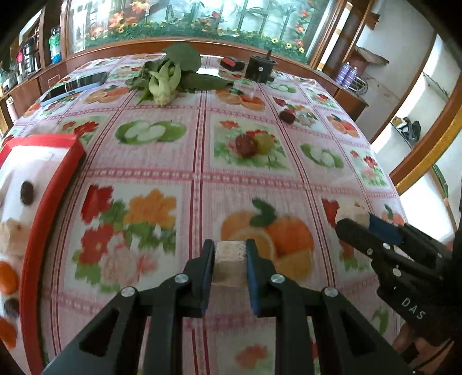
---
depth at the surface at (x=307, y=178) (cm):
19.5
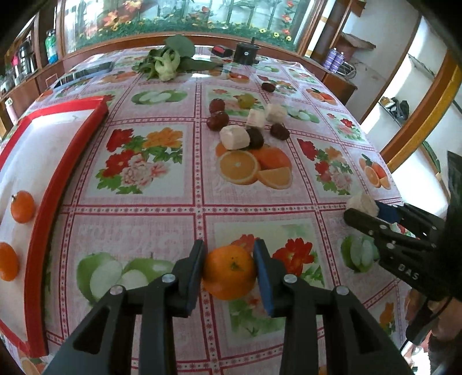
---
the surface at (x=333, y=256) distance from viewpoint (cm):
14.7
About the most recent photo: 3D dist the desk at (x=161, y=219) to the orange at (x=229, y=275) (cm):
7.1
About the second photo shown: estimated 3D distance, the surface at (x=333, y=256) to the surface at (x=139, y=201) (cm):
18.7
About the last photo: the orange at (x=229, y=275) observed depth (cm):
9.3
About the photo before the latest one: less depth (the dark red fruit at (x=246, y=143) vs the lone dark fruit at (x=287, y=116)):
dark red fruit
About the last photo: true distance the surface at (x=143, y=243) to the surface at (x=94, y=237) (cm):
4.5
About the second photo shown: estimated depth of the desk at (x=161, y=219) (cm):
13.2
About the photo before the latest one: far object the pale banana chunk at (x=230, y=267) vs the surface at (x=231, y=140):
surface at (x=231, y=140)
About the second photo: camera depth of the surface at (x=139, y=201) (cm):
13.5
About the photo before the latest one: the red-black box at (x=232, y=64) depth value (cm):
34.0
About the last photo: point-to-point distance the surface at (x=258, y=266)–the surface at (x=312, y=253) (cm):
7.6
